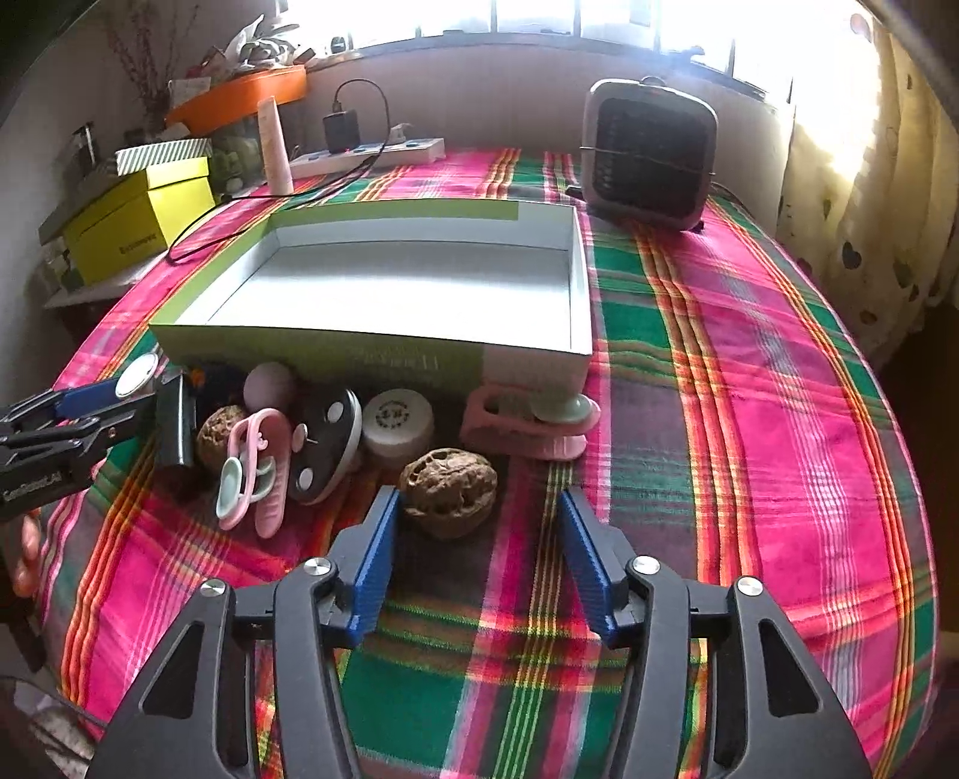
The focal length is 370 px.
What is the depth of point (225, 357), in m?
0.157
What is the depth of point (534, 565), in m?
0.112
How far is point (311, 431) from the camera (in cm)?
12.7
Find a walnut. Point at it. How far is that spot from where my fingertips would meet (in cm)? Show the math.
Where the fingertips would meet: pixel (479, 503), depth ≈ 12.9 cm
Walnut: pixel (448, 491), depth ≈ 10.6 cm
Forward = object depth - fingertip depth = 10.6 - 12.9 = -2.3 cm
Right of the fingertips ≈ -0.9 cm
Down from the fingertips ≈ -1.1 cm
Straight-line distance = √(forward² + right² + down²) = √((-2.3)² + (-0.9)² + (-1.1)²) = 2.7 cm
